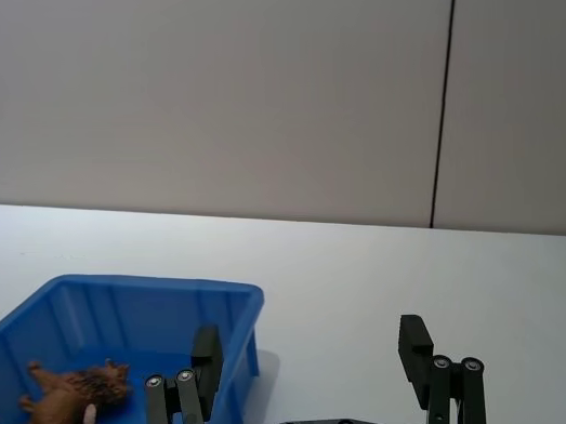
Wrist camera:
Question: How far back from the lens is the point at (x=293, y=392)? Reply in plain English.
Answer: In camera coordinates, the point at (x=293, y=392) has a depth of 31.9 cm.

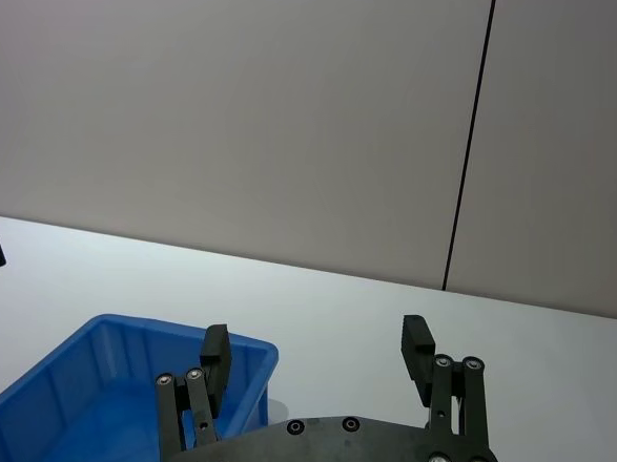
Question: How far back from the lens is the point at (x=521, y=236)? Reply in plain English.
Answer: In camera coordinates, the point at (x=521, y=236) has a depth of 50.7 cm.

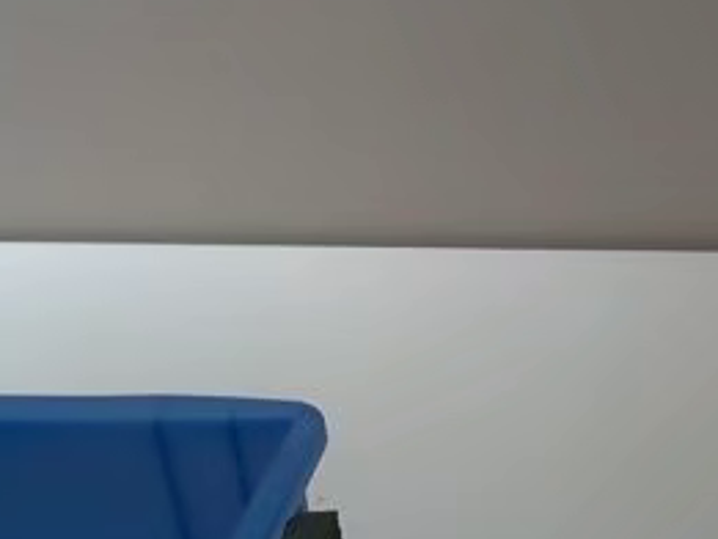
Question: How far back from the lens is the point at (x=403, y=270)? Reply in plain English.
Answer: In camera coordinates, the point at (x=403, y=270) has a depth of 56.5 cm.

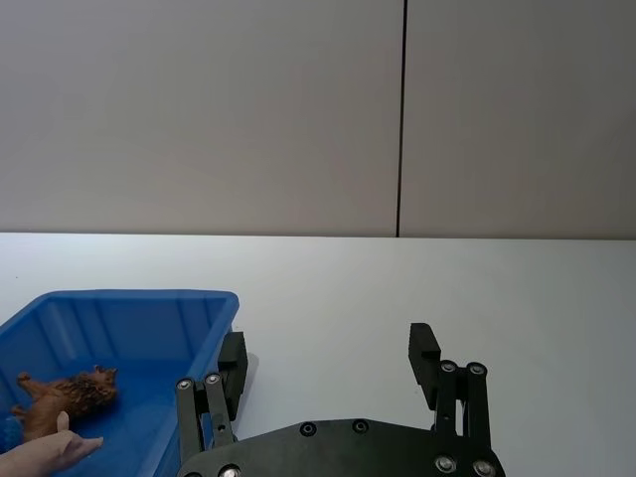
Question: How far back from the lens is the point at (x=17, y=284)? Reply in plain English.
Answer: In camera coordinates, the point at (x=17, y=284) has a depth of 49.6 cm.

